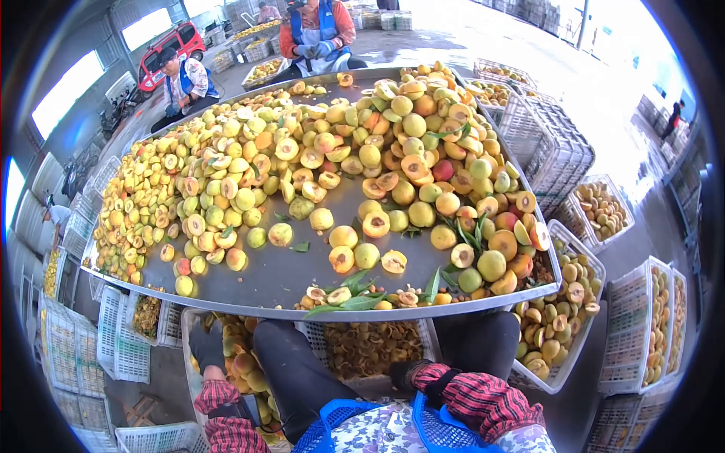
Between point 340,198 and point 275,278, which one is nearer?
point 275,278

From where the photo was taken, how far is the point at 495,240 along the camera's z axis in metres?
0.470

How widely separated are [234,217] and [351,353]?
56.2cm

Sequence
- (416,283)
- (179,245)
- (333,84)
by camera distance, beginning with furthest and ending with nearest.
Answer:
1. (333,84)
2. (179,245)
3. (416,283)

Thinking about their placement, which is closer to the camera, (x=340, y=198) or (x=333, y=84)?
(x=340, y=198)

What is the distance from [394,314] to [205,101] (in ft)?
6.530

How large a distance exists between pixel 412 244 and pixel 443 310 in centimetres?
18.6

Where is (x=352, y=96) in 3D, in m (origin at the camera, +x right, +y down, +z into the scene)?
(-0.041, -0.590, 0.975)

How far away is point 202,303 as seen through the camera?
435 mm

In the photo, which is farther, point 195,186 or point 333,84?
point 333,84

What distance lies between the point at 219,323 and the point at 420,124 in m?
0.692

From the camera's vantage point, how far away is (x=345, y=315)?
1.383 ft

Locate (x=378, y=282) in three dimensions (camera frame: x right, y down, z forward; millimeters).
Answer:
(36, 130, 494)

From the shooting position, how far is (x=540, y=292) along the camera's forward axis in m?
0.384

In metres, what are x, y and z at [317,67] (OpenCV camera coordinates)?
(-0.273, -0.950, 1.170)

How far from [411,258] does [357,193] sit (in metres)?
0.253

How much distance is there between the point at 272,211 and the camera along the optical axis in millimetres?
690

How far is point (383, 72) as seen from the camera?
986 mm

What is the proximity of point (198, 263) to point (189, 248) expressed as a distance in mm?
70

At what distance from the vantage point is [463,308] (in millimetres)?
393

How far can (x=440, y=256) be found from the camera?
506mm

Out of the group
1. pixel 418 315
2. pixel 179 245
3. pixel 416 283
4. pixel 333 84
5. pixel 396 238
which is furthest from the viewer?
pixel 333 84

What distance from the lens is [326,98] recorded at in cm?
94.7
